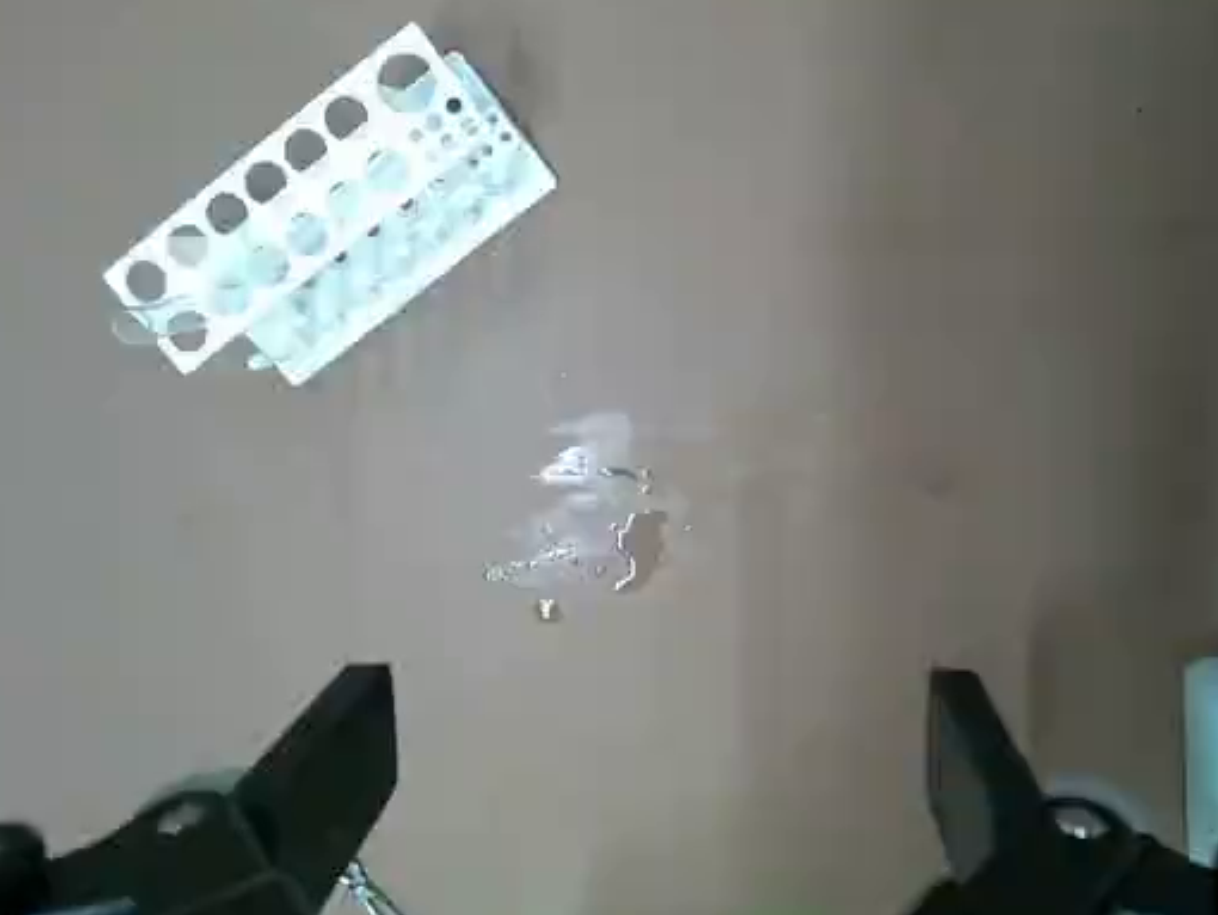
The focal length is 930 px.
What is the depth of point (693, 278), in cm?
59.3
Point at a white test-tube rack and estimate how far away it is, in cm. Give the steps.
Pixel: (316, 201)
Edges: (164, 359), (495, 94)
Size in pixels = sqrt((495 - 164)**2 + (359 - 94)**2) = 424 px
True size ~ 24.0 cm
Depth = focal length * true size / size in pixels = 930 * 24.0 / 424 = 52.6 cm
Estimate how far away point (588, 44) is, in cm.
56.5
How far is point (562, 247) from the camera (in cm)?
59.0
